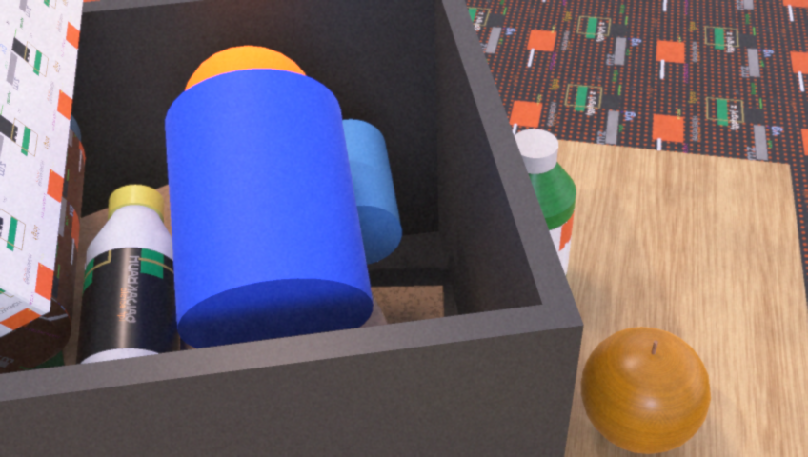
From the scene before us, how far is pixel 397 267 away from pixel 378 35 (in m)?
0.183

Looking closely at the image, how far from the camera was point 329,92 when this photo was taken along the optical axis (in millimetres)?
445

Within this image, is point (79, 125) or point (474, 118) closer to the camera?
point (474, 118)

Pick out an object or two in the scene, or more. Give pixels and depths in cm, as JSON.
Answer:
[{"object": "bottle", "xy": [129, 282], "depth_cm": 44.4}]

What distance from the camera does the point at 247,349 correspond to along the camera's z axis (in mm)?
349

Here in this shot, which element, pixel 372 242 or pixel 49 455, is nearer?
pixel 49 455

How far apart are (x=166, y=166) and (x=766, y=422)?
0.431 meters

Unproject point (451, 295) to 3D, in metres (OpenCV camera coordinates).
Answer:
(0.034, 0.049, 0.657)

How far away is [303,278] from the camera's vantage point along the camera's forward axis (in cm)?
37.5

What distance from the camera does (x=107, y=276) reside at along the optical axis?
1.467 feet

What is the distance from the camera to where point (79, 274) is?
52.3cm

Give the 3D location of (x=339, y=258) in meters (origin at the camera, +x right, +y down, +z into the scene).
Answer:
(-0.028, 0.013, 0.391)

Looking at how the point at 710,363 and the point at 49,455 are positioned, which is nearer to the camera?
the point at 49,455

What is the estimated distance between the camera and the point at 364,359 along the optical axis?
0.347 meters

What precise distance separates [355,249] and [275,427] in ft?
0.283

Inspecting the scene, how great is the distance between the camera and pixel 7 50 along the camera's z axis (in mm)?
415

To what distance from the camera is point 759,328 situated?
2.057 feet

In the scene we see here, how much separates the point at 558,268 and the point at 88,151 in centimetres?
37.2
